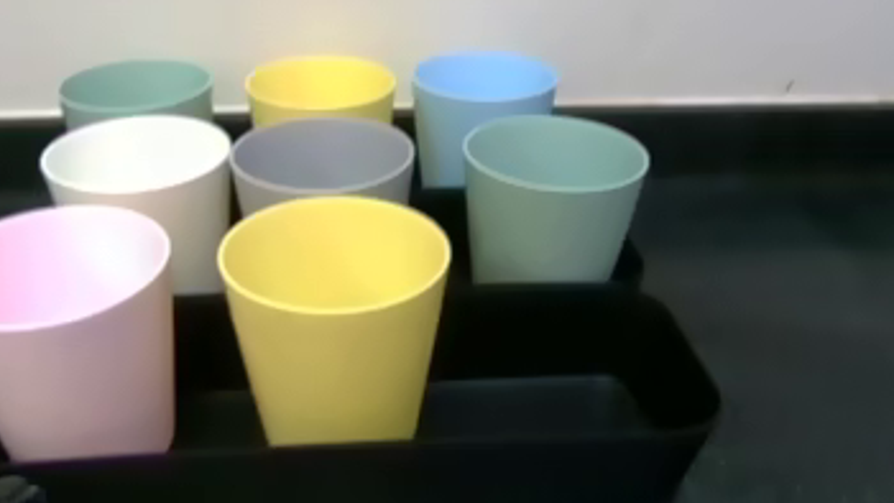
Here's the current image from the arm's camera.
Could you figure out which of the pink cup near (47, 371) and the yellow cup near (335, 261) is farther away?
Answer:
the yellow cup
I want to know how far the teal cup near (558, 167) is from the camera. Give it in cm.
Answer:
about 36.2 cm
What gripper opening do I need for the teal cup near (558, 167)? Give it in cm.
Answer:
about 6.5 cm
depth from camera for the tray near (568, 397)
Give it in cm.
Answer:
about 33.5 cm
